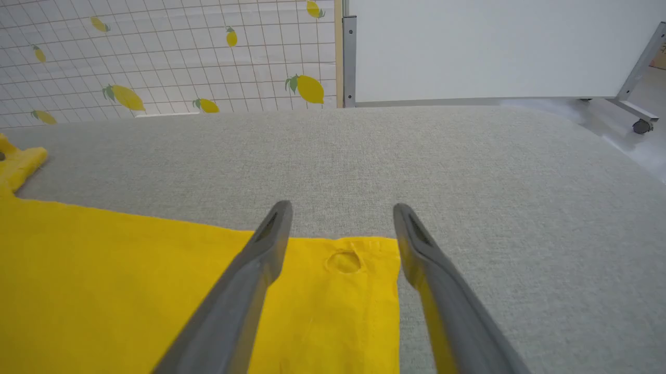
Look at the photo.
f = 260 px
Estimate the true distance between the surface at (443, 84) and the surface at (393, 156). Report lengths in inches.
~35.2 inches
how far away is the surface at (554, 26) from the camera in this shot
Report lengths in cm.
~83.7 centimetres
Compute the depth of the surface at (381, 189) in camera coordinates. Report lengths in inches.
~8.1 inches
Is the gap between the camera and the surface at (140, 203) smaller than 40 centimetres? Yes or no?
yes
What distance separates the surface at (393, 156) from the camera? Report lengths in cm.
~24.2 centimetres
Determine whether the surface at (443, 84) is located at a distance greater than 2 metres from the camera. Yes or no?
no
